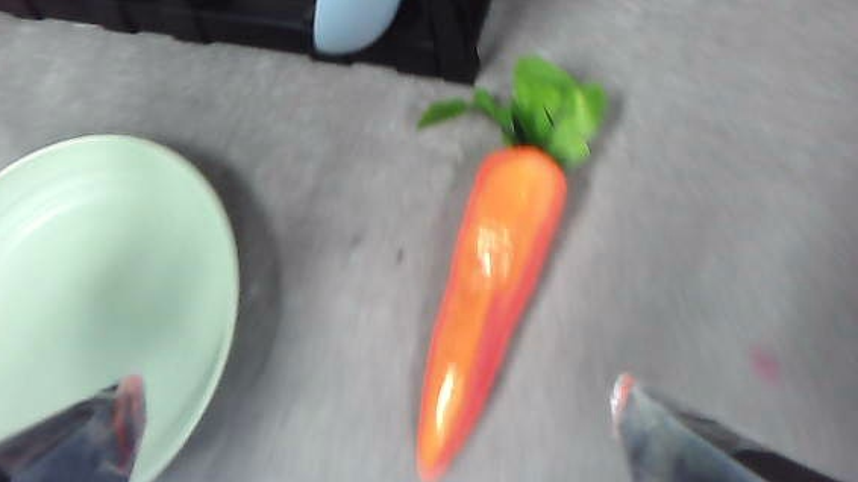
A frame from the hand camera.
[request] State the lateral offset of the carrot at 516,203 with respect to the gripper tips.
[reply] right by 0.055 meters
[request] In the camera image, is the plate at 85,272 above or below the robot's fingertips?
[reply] above
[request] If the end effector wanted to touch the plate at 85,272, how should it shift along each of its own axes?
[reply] left by 0.162 meters, down by 0.067 meters, forward by 0.232 meters
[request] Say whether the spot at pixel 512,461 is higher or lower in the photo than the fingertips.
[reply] lower
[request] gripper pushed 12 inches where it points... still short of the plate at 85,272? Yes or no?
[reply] no
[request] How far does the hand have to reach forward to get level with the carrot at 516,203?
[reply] 0.156 meters
